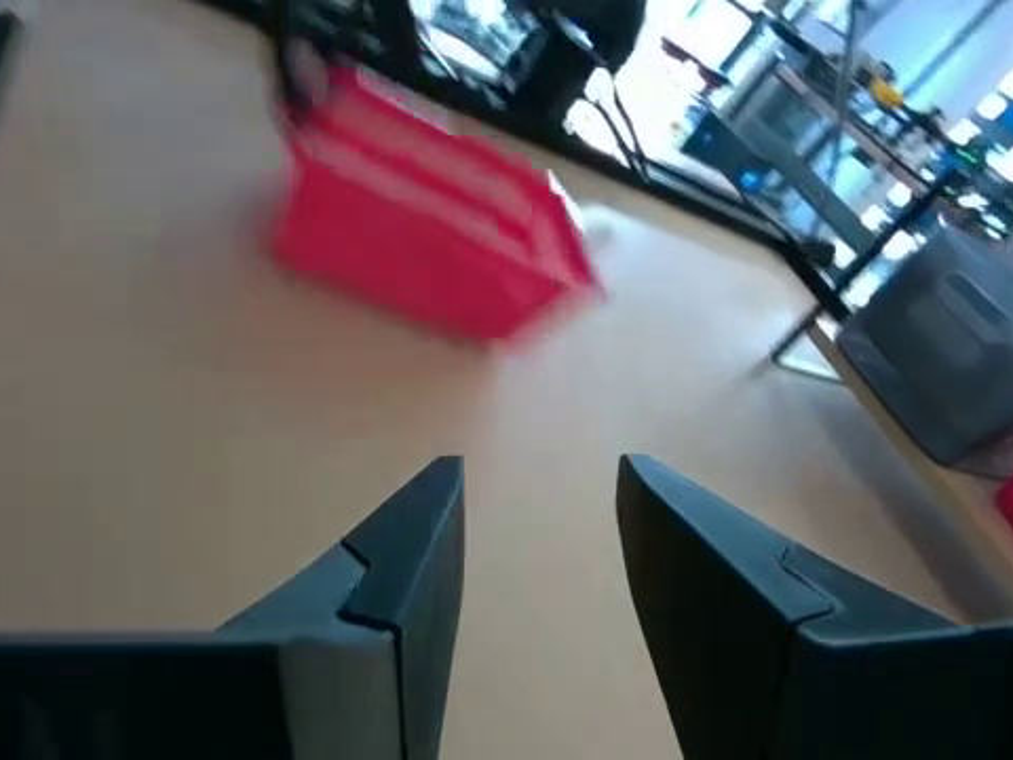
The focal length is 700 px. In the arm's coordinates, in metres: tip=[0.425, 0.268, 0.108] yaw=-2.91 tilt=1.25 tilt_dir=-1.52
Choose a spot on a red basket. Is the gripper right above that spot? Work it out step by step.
Red basket: pixel (425, 222)
Where the gripper would land: (330, 754)
Offset right in the image: about -0.012 m (measured in the arm's xy plane; from this camera angle, the point appears right of the landing spot)
Offset up in the image: about 0.191 m
Image right, in the arm's axes = (cos(yaw), sin(yaw)) = (cos(-2.91), sin(-2.91)) = (-0.973, -0.230)
Image up, in the arm's axes = (-sin(yaw), cos(yaw)) = (0.230, -0.973)
Move = offset right * image right + offset up * image up = -0.012 * (-0.973, -0.230) + 0.191 * (0.230, -0.973) = (0.056, -0.183) m
Target = tip + move = (0.425, 0.268) + (0.056, -0.183) = (0.481, 0.085) m
Distance to move = sqrt(0.056^2 + (-0.183)^2) = 0.191 m
Lined up (within 0.02 m)? 0.191 >= 0.02, so no
